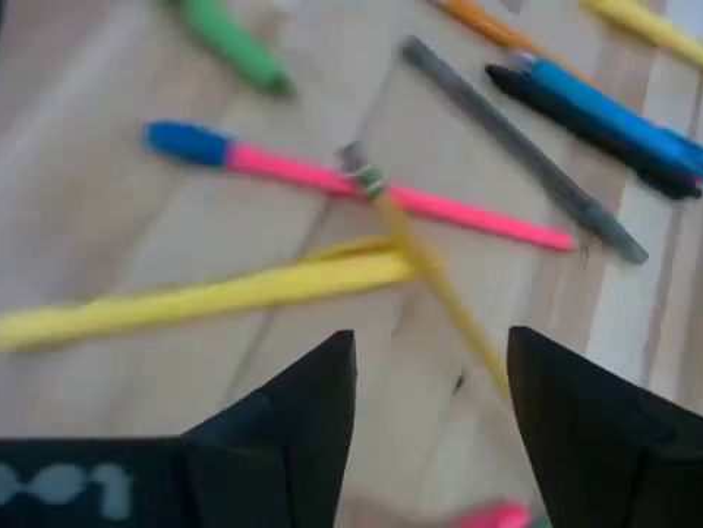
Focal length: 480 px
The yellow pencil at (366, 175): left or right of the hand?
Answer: Left.
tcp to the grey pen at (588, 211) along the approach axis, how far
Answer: 0.124 m.
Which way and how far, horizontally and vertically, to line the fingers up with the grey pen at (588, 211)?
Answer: Right by 0.081 m, up by 0.004 m.
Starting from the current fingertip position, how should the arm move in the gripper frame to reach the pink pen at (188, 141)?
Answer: Left by 0.075 m, up by 0.042 m, forward by 0.056 m.
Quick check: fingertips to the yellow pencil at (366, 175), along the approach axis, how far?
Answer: 0.085 m.
